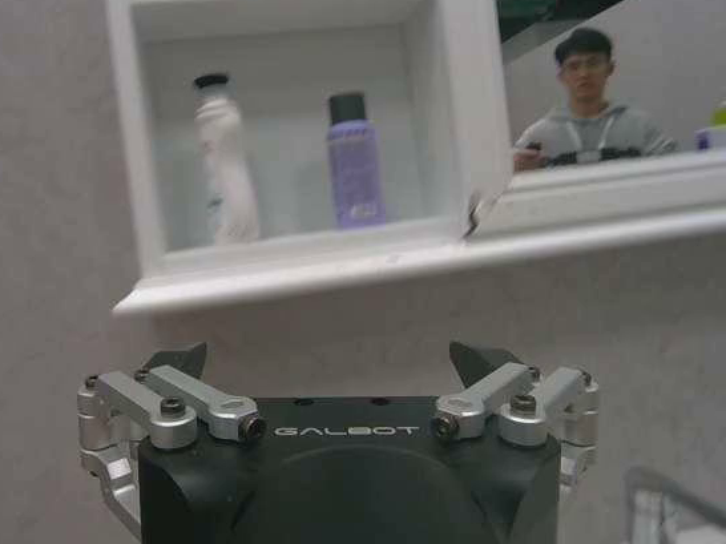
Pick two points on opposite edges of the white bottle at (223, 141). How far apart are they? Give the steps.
Real span: about 14.6 cm
Edge pixels: (214, 74), (238, 242)
Span in the image = sqrt((238 - 214)^2 + (242 - 74)^2) = 170 px
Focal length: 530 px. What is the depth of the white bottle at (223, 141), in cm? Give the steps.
Depth = focal length * real span / span in the image = 530 * 14.6 / 170 = 45.5 cm
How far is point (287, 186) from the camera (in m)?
0.550
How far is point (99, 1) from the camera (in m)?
0.527
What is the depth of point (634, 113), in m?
0.556
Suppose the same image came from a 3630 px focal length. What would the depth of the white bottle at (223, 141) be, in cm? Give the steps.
Depth = focal length * real span / span in the image = 3630 * 14.6 / 170 = 311.8 cm
